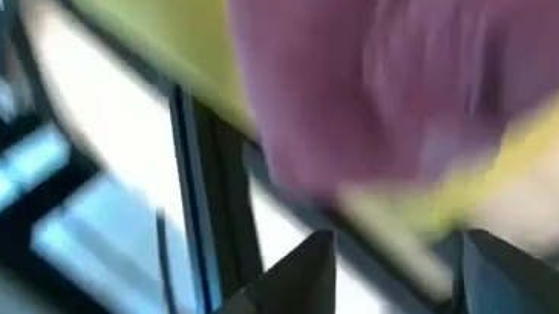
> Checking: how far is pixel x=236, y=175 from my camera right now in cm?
23.5 centimetres
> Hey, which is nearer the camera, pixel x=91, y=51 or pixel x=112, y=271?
pixel x=91, y=51
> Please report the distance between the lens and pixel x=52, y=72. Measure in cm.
36.1 centimetres
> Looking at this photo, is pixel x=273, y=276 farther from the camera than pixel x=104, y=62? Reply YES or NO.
NO
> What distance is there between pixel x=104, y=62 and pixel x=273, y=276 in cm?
28.5 centimetres
